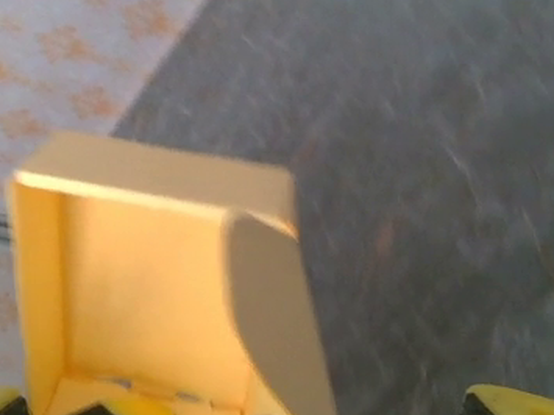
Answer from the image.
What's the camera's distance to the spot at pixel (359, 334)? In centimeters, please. 34.8cm
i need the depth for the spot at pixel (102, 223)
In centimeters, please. 26.4cm
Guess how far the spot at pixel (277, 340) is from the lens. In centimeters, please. 15.9cm
